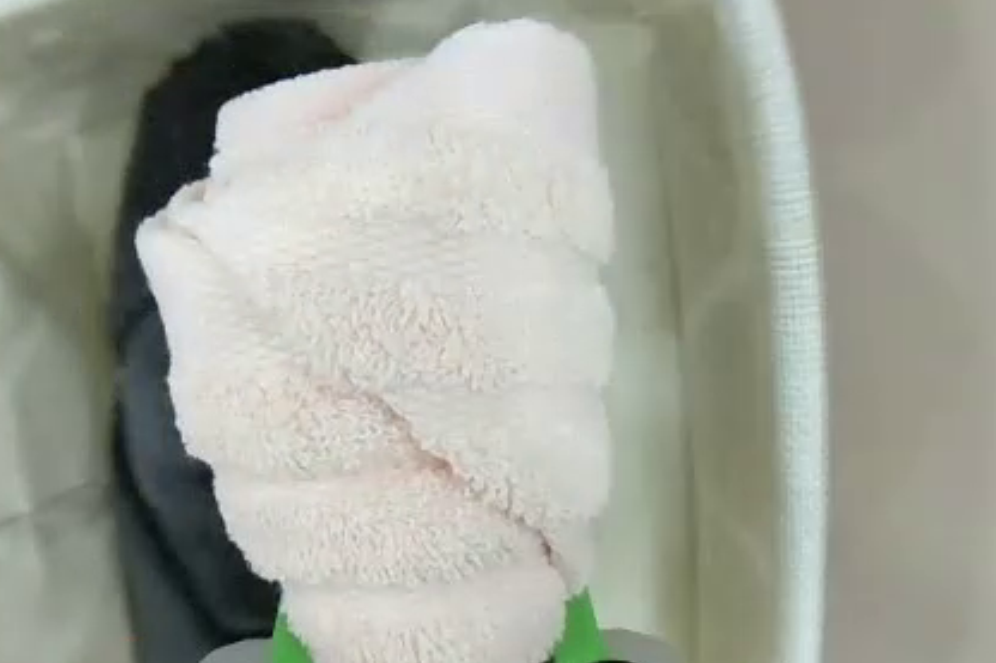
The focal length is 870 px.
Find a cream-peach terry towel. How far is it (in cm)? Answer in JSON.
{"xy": [374, 281], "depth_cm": 10.5}
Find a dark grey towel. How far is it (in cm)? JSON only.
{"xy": [195, 597], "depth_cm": 23.8}
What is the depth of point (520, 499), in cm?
10.8
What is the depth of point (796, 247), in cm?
12.6
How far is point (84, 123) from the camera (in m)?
0.260
